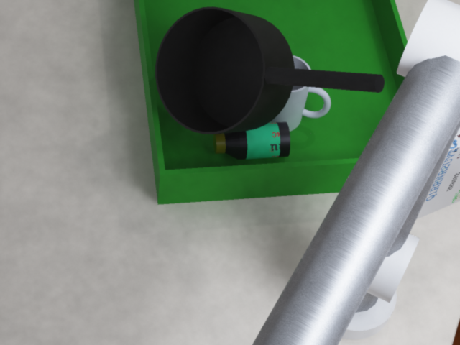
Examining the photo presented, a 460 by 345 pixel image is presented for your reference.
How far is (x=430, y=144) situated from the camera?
98.0cm

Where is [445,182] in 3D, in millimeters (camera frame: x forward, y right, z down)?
(1402, 296, 14)

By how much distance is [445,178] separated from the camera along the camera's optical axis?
4.559 ft

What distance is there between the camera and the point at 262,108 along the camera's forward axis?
135.5cm

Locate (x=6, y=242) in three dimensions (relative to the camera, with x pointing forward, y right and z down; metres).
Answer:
(1.378, -0.302, 0.095)

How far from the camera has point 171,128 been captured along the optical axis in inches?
59.32

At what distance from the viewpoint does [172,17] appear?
162.9 centimetres

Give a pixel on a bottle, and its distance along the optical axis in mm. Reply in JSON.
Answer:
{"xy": [255, 142], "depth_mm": 1451}

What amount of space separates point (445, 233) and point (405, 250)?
24.7 centimetres

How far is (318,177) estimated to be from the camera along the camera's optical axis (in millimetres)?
1433

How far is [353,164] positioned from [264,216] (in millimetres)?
145

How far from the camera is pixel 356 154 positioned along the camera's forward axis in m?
1.512

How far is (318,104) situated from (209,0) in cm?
26.3

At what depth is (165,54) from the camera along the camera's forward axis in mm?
1411

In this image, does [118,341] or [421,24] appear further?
[118,341]

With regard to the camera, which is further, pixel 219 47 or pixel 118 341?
pixel 219 47

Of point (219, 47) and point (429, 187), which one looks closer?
point (429, 187)

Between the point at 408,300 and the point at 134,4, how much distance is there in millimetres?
640
